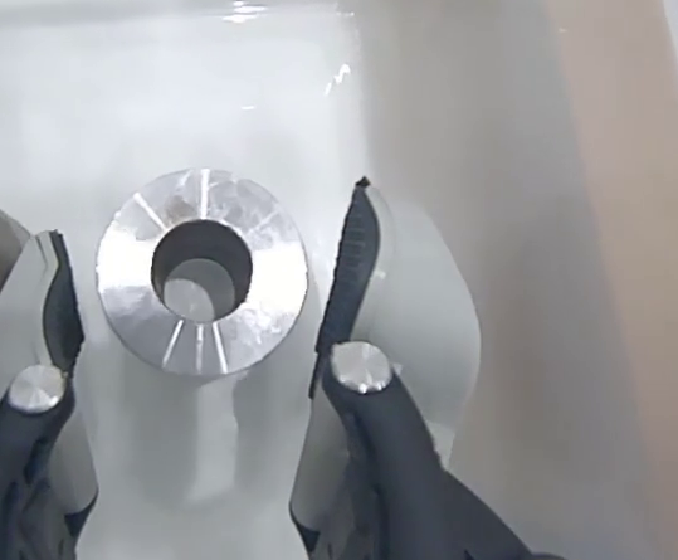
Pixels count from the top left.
the surface at 359,68 depth estimate ... 17.1 centimeters
farther of the surface at 476,10 and the surface at 596,500 ... the surface at 476,10
the surface at 591,67 observed depth ... 9.1 centimeters
the surface at 610,501 distance to camera ... 9.7 centimeters
measured depth of the surface at 564,224 ... 10.1 centimeters
distance camera to the surface at 175,424 ... 15.1 centimeters
estimated 3D distance, the surface at 359,68 to the surface at 175,424 ... 11.0 centimeters
